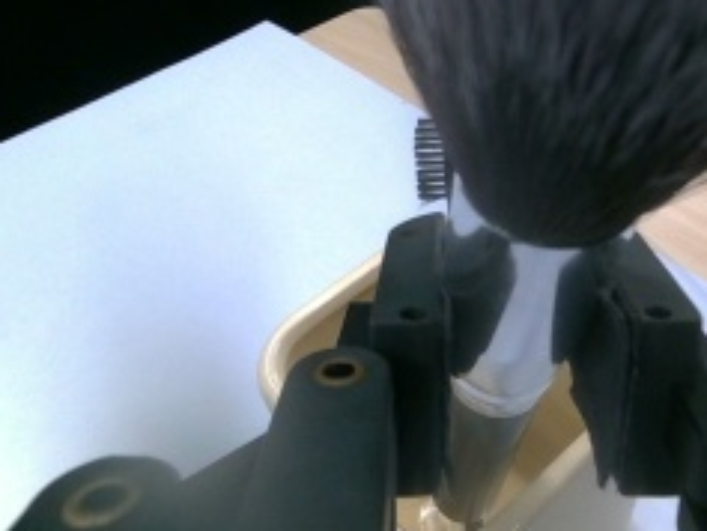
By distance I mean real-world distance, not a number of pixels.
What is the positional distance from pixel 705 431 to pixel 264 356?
0.397ft

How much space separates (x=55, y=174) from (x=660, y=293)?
0.447 meters

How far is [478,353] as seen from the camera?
9.0cm

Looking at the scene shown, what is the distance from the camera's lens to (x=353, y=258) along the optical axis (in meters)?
0.341

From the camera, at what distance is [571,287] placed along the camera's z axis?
0.079 meters

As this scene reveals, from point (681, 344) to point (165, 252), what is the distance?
0.337 metres

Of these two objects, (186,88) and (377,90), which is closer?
(377,90)

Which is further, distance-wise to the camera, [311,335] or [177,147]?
[177,147]

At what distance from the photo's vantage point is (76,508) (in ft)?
0.199

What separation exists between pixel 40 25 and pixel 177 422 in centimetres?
75.3

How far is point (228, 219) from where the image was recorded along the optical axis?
1.261ft

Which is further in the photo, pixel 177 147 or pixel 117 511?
pixel 177 147

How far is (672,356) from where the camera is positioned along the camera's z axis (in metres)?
0.071

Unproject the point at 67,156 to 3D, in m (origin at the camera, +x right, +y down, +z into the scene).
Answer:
(-0.191, -0.075, 0.467)

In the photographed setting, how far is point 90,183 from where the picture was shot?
0.438 m

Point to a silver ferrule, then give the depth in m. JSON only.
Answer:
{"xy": [520, 320], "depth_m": 0.083}

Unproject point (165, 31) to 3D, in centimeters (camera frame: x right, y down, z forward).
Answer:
(-26.2, -33.3, 94.6)

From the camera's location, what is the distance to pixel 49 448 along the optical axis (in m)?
0.303
